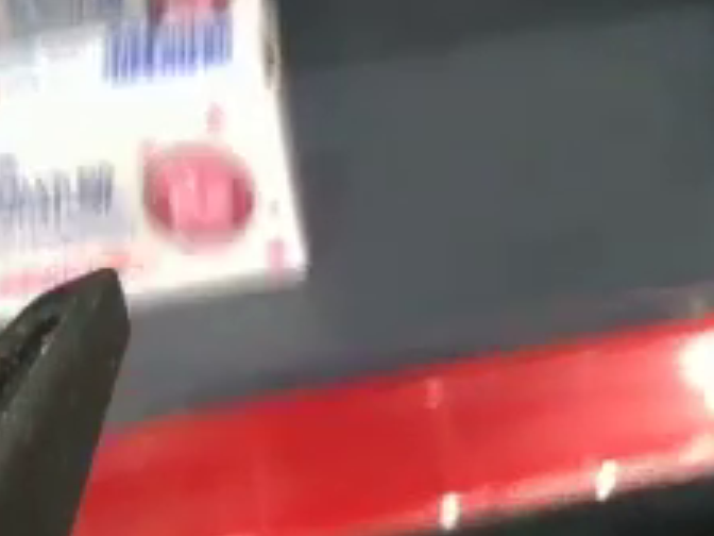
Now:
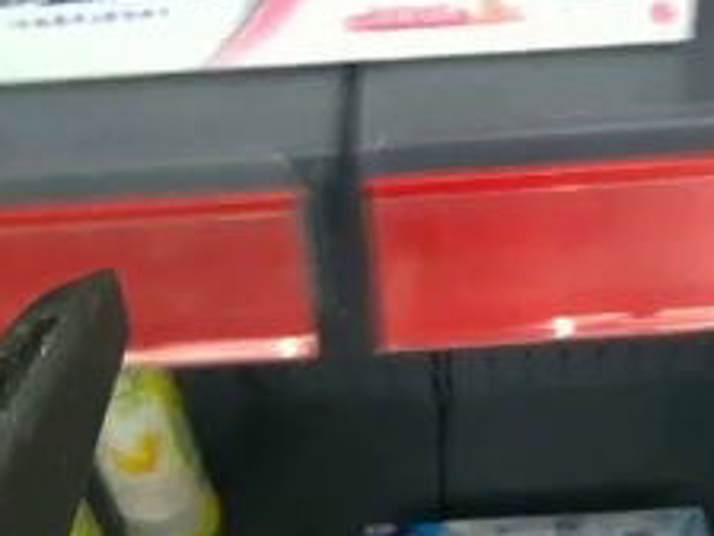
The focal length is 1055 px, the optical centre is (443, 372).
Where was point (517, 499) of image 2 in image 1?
out of view
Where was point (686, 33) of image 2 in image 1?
[303, 265]
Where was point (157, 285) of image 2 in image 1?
out of view
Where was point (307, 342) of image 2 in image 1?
out of view
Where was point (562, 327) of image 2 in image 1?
out of view
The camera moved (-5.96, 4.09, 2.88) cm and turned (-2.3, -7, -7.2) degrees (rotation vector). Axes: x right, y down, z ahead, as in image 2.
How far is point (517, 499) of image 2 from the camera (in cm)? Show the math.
Match in image 1: out of view, so can't triangulate
Estimated depth ≈ 68.7 cm
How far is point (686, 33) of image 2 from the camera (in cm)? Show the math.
Match in image 1: (303, 265)
Lens distortion: small
Corrected for the turn = (303, 265) rotated by (2.3, 7, 7.2) degrees = (449, 214)
Disparity in x = 449 − 686 = -237 px
Pixels from centre = 449 − 443 = 6 px
Depth = (focal length × move right − pixels from centre × move ahead) / disparity = (1055 × (-5.96) − 6 × 2.88) / (-237) = (-6287.8 − 17.28) / (-237) = -6305.08 / (-237) = 26.6 cm
